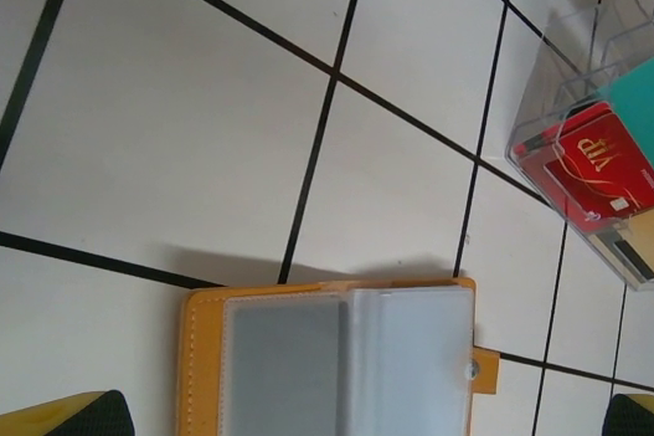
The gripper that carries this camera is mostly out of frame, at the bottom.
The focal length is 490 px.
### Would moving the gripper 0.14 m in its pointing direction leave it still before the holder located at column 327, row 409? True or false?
false

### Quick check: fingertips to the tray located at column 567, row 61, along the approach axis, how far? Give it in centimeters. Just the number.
27.9

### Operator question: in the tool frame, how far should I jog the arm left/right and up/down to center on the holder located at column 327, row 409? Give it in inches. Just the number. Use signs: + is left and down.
0.6, 3.0

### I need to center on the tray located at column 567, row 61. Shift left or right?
right

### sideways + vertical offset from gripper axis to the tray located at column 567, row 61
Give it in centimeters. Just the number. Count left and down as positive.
-13.7, -3.2

